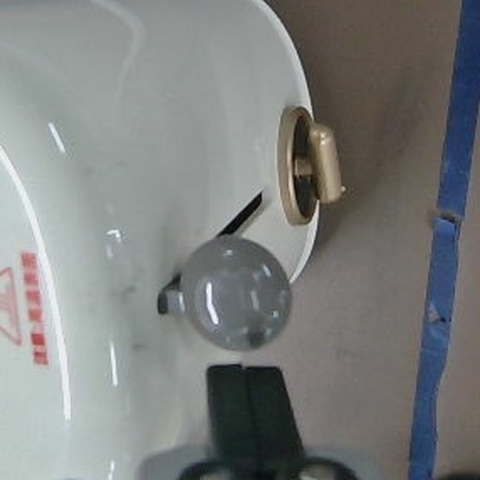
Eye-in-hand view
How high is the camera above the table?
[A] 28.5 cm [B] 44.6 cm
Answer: [A]
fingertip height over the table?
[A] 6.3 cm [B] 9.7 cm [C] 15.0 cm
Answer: [C]
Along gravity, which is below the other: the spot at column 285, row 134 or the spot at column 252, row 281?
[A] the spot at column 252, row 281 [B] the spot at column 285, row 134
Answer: [B]
